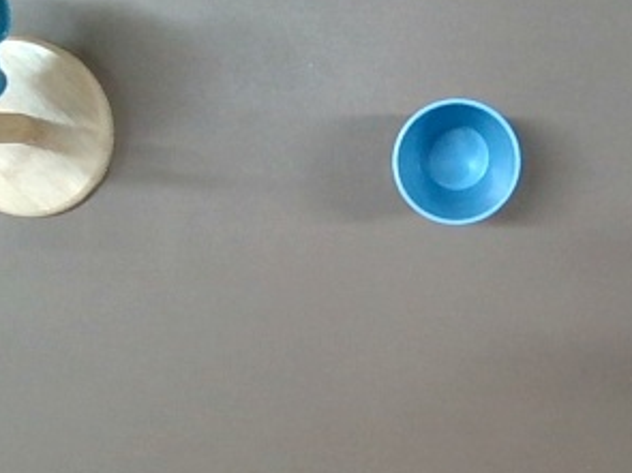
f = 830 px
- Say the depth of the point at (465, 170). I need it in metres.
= 0.608
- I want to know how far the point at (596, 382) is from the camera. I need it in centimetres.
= 61.7
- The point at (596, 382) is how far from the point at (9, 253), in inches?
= 18.2
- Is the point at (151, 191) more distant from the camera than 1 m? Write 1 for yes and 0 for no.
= 0
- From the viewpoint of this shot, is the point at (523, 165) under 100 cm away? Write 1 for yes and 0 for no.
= 1
